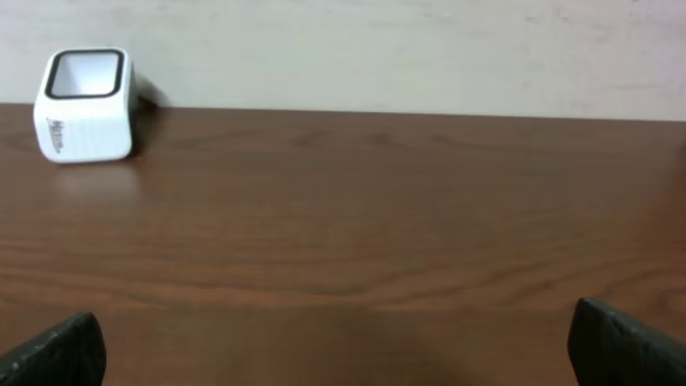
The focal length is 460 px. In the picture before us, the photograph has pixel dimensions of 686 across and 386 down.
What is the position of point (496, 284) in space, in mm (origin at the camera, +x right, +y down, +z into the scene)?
(115, 68, 350)

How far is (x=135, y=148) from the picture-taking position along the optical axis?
0.50 meters

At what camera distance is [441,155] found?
51.9cm

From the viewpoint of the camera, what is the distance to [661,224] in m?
0.43

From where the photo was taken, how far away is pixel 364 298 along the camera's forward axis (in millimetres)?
329

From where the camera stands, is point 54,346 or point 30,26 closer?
point 54,346

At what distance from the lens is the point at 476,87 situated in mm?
601

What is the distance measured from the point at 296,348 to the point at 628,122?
0.57 metres

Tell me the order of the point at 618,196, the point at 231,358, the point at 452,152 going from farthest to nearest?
the point at 452,152 > the point at 618,196 > the point at 231,358

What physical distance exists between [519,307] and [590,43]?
1.337ft

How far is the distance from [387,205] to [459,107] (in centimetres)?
25.1

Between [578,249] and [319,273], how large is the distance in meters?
0.22

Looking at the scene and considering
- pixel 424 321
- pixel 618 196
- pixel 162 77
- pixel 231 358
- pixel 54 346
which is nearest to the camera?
pixel 54 346

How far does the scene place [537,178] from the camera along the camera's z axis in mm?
486

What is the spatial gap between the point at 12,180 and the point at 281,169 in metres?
0.26

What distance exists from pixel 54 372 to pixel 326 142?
1.525ft

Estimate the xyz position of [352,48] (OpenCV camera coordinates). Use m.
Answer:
(0.011, -0.180, 0.570)

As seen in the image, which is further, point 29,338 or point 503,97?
point 503,97

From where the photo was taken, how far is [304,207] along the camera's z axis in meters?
0.42

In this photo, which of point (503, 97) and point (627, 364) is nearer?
point (627, 364)

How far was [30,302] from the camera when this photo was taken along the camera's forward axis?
0.31 m

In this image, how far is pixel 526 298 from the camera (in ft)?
1.11

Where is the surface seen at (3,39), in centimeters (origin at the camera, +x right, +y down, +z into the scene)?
(-42.0, -19.0, 54.6)
